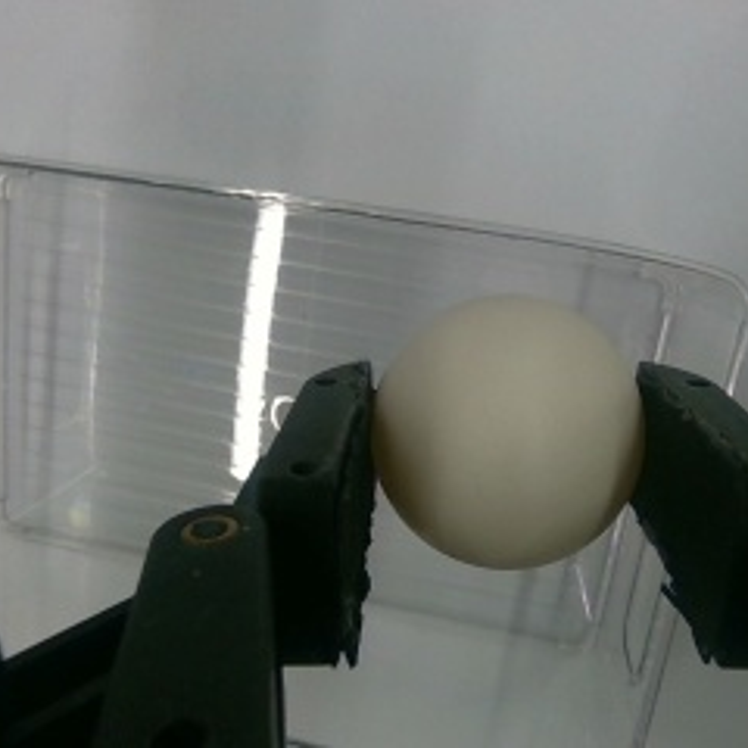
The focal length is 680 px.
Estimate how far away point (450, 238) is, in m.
0.246
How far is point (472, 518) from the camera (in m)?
0.082
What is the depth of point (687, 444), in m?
0.077
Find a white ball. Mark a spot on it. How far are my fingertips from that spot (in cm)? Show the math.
Where the fingertips would meet: pixel (503, 419), depth ~ 11.4 cm
White ball: pixel (506, 412), depth ~ 8.1 cm
Ahead = object depth - fingertip depth = 8.1 - 11.4 = -3.3 cm
Right of the fingertips ~ -0.2 cm
Down from the fingertips ~ -0.3 cm
Distance = sqrt(ahead**2 + right**2 + down**2) = sqrt((-3.3)**2 + (-0.2)**2 + (-0.3)**2) = 3.3 cm
